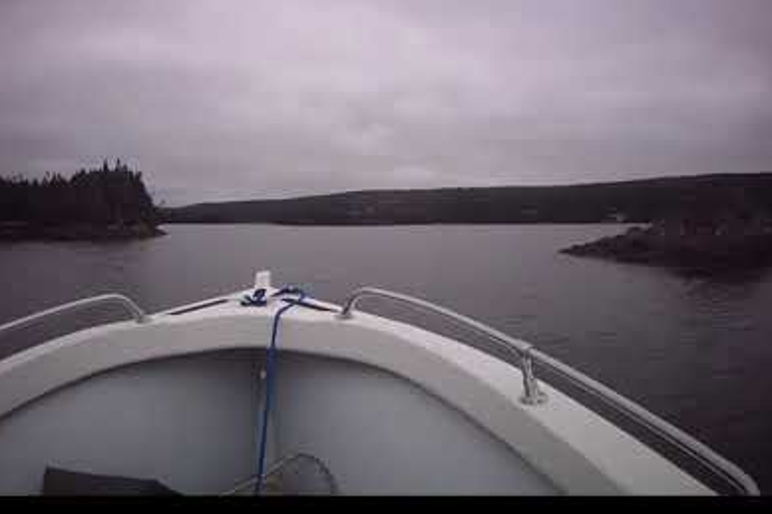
Along the camera's viewing axis, the blue rope at (269, 381) is 5 ft out.
Relative to the camera, pixel (108, 371) sits at a depth of 5 ft.
The camera depth at pixel (148, 371) is 5 ft.
Seen from the camera, pixel (373, 425) lies at a depth of 5 ft.
By my estimate, pixel (386, 397) is 5 ft from the camera.
Straight-line distance, pixel (386, 397) to pixel (148, 371): 3 ft.
